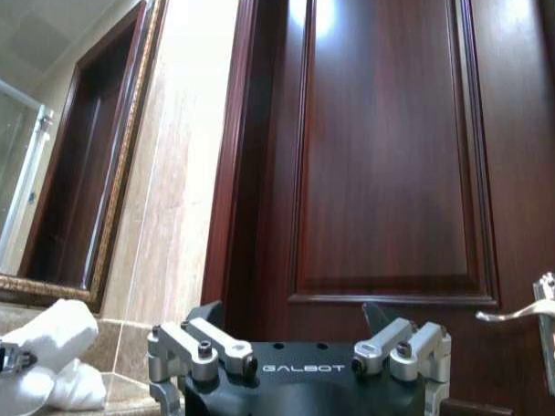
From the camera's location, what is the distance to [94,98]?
186.3 centimetres

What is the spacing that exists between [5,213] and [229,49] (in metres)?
1.891

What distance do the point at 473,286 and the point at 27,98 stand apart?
8.742 ft

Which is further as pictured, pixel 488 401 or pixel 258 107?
pixel 258 107

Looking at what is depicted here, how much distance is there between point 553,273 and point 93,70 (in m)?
2.157

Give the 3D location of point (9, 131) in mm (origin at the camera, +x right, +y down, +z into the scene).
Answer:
(-1866, -398, 2054)

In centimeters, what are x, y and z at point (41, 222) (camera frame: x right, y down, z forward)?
(-130.7, 5.9, 162.6)

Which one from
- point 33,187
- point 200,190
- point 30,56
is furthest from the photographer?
point 30,56

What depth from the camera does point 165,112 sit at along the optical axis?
3.743ft

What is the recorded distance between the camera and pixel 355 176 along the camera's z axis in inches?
28.12

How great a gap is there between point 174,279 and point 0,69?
2408 mm

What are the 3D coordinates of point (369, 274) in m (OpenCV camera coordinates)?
(0.196, 0.106, 0.632)

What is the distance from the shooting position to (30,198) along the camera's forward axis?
5.947 ft

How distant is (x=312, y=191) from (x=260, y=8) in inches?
20.01

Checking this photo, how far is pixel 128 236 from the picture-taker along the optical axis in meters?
1.011

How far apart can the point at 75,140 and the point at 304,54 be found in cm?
156.9

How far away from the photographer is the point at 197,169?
933 millimetres

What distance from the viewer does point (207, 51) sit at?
107.1cm

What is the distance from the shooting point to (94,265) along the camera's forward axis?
0.879 metres

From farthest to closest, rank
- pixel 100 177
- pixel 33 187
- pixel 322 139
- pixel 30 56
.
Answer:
pixel 30 56, pixel 33 187, pixel 100 177, pixel 322 139

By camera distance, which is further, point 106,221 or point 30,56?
point 30,56

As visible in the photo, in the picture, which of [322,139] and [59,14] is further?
[59,14]

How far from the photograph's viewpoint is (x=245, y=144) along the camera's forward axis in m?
0.838
